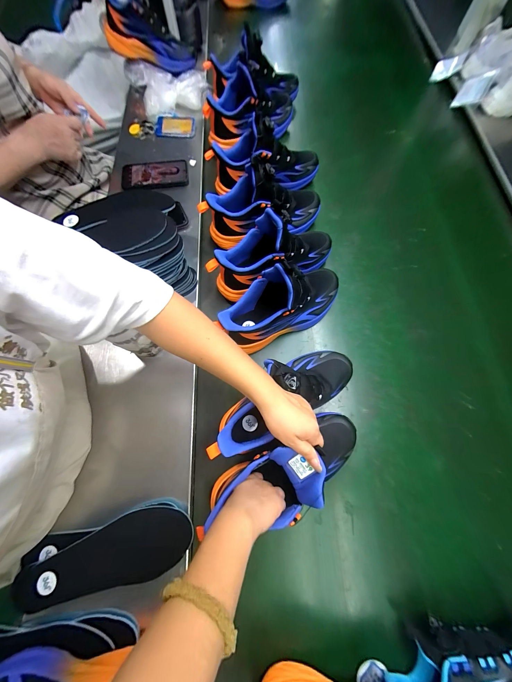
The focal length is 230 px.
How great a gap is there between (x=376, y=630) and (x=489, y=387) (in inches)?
18.44

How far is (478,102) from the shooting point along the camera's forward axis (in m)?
0.762

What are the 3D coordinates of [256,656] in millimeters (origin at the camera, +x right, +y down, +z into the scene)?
(0, 482, 352)

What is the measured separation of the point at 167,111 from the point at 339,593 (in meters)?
1.208

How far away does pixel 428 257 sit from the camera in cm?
56.2

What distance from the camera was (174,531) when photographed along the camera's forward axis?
35.6cm

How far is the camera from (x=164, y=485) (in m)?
0.474

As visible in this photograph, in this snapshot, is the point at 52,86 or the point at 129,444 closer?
the point at 129,444

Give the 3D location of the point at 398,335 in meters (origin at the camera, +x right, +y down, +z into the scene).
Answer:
(0.309, -0.012, 0.502)

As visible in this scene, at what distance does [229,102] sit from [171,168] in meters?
0.232

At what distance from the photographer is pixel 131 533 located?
0.358m

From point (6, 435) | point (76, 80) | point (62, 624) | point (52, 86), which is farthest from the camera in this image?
point (76, 80)

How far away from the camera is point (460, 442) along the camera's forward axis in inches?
17.08

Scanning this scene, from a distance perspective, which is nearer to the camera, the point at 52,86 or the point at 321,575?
the point at 321,575

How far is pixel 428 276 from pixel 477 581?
22.22 inches

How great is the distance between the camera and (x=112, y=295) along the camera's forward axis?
8.67 inches

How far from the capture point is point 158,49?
734mm

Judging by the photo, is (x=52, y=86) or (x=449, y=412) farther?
(x=52, y=86)

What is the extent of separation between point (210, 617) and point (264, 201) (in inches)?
22.61

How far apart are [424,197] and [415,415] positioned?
2.805 ft

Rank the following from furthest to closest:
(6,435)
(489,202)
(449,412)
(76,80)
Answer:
(76,80) → (489,202) → (449,412) → (6,435)

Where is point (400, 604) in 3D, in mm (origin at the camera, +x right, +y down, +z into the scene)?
(230, 421, 369)

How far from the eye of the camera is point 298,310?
0.429m
